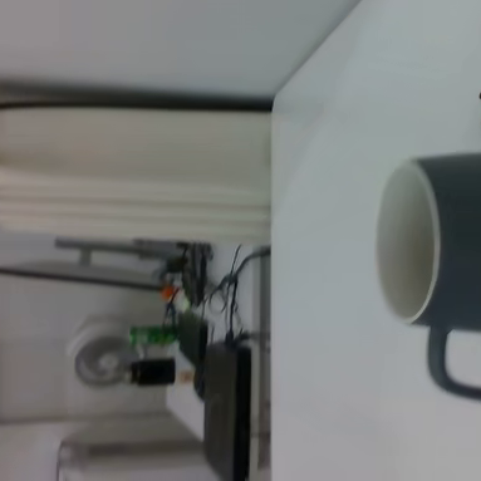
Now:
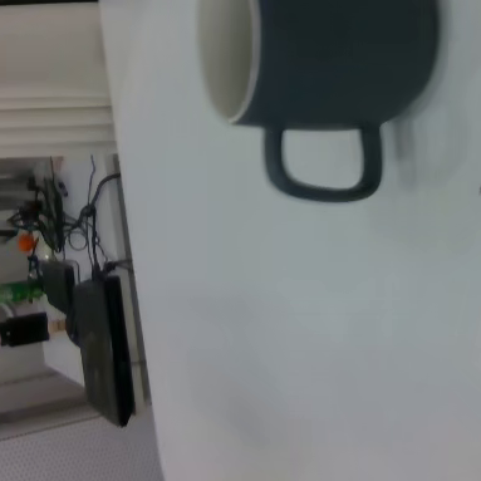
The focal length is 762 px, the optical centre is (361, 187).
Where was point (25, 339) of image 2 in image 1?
[152, 381]
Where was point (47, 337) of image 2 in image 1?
[172, 381]
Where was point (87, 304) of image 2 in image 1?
[217, 366]
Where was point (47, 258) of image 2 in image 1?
[184, 309]
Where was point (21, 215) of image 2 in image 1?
[168, 267]
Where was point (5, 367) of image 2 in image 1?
[130, 402]
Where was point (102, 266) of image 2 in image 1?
[236, 334]
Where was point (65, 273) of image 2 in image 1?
[200, 330]
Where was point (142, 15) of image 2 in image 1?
[313, 136]
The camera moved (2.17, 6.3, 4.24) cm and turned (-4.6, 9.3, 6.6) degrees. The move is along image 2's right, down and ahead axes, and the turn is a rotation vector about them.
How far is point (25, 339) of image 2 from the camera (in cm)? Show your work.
In image 1: (152, 381)
Lens distortion: small
With the camera's turn undone = (152, 381) rotated by (4.6, -9.3, -6.6) degrees = (39, 357)
Parallax in y = 357 - 339 = 18 px
Pixels from centre = 357 - 187 = 170 px
Depth = (focal length * move down - pixels from centre * move ahead) / parallax = (762 * 6.3 - 170 * 4.24) / 18 = (4800.6 - 720.8) / 18 = 4079.8 / 18 = 226.7 cm
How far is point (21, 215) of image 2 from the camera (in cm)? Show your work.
In image 1: (168, 267)
Lens distortion: small
With the camera's turn undone = (168, 267) rotated by (4.6, -9.3, -6.6) degrees = (39, 238)
Parallax in y = 238 - 215 = 23 px
Pixels from centre = 238 - 187 = 51 px
Depth = (focal length * move down - pixels from centre * move ahead) / parallax = (762 * 6.3 - 51 * 4.24) / 23 = (4800.6 - 216.24) / 23 = 4584.36 / 23 = 199.3 cm
